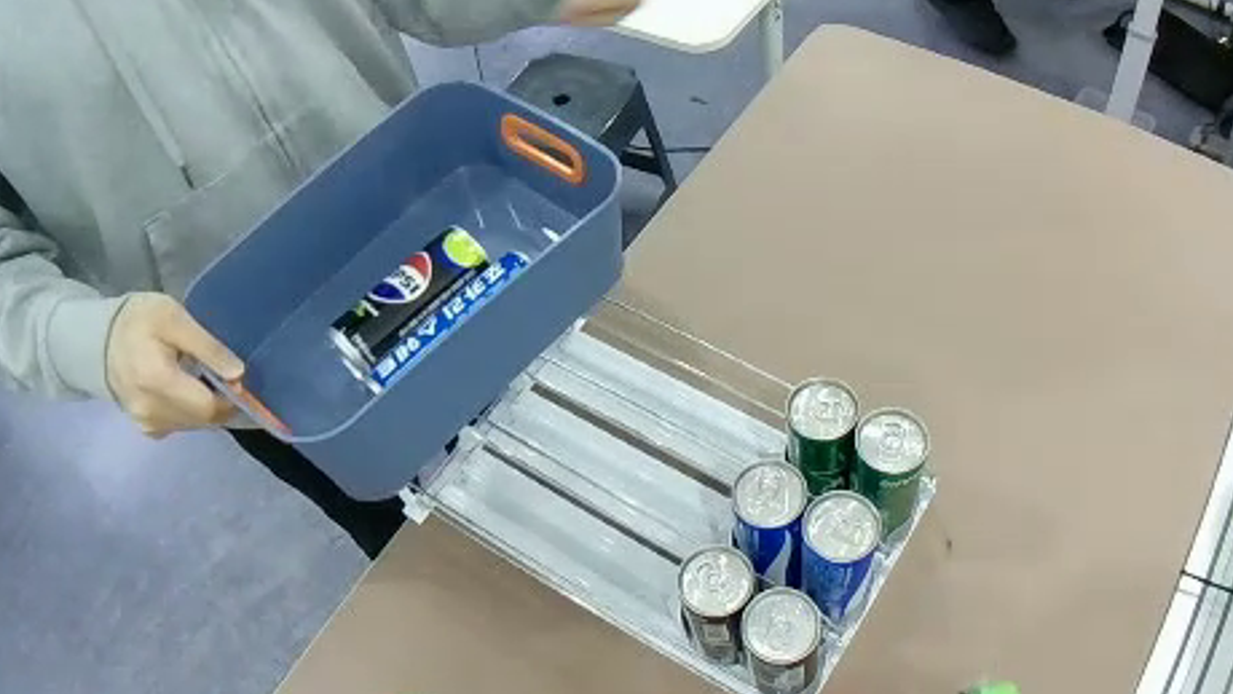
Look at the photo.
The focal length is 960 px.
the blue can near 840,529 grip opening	46 mm.
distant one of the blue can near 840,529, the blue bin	The blue bin.
